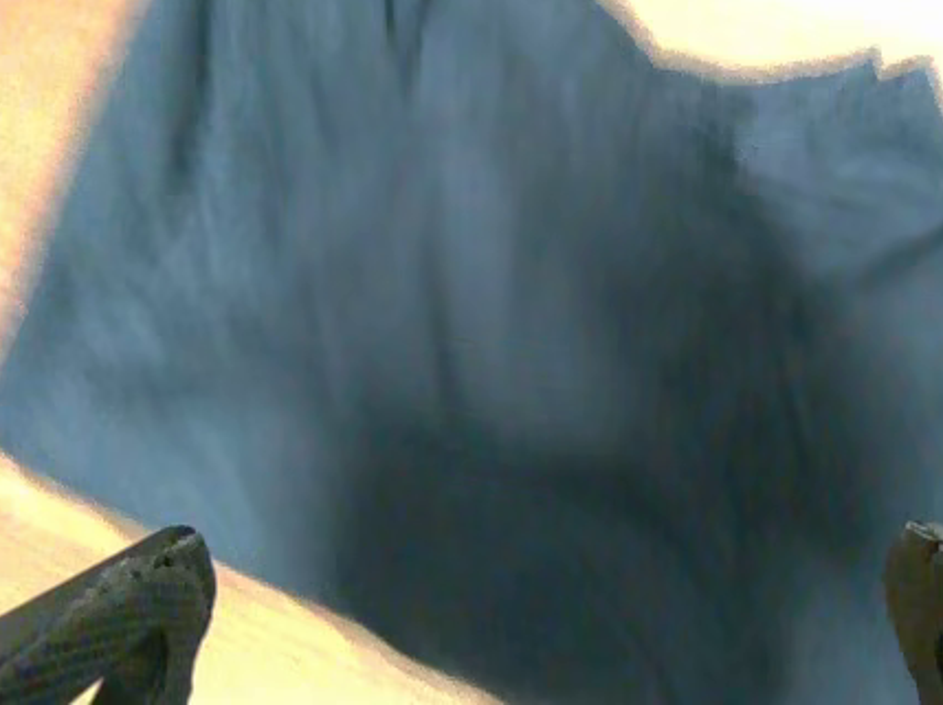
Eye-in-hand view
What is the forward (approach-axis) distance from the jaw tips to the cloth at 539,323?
17.2 centimeters.
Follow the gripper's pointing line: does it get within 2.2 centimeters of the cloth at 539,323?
Nope.
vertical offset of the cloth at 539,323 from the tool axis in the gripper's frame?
5.2 centimeters down.
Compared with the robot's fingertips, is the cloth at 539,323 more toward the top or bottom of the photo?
Top.
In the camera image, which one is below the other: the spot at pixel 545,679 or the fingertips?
The spot at pixel 545,679.
